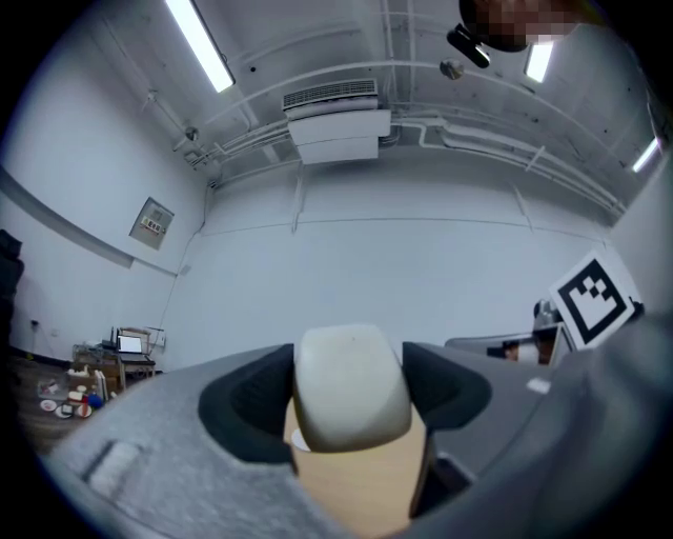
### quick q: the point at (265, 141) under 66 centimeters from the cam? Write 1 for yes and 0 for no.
0

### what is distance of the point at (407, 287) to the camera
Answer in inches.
43.1 inches

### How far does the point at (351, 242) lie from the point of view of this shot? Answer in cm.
127.5 centimeters

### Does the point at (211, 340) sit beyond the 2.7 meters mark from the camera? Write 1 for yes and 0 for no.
0

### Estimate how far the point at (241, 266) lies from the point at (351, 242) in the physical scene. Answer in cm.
106.6 centimeters

